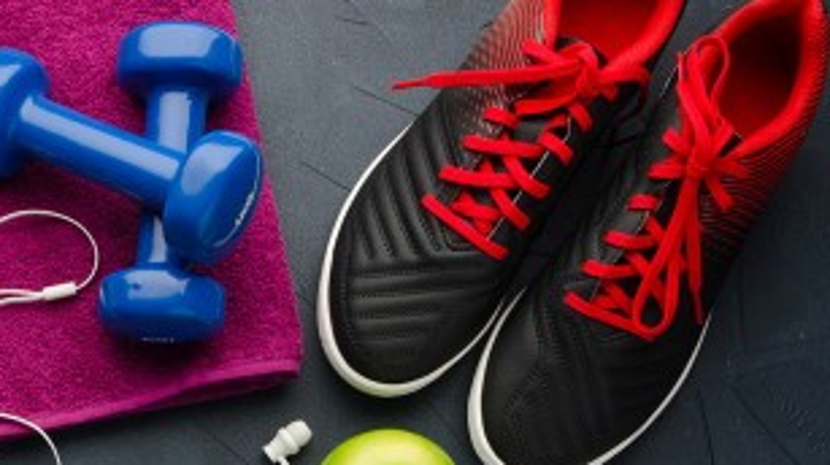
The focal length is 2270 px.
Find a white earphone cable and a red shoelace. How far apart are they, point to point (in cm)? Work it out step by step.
White earphone cable: at (44, 436), depth: about 109.8 cm
Red shoelace: at (682, 223), depth: about 107.1 cm
Offset across the image: about 31.8 cm
Depth offset = 109.8 - 107.1 = 2.7 cm
Straight-line distance = sqrt(offset across the image^2 + depth offset^2) = sqrt(31.8^2 + 2.7^2) = 31.9 cm
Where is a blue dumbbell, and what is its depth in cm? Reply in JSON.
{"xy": [174, 125], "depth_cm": 109.2}
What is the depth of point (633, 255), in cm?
108.4
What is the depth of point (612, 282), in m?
1.089
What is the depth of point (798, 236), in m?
1.127
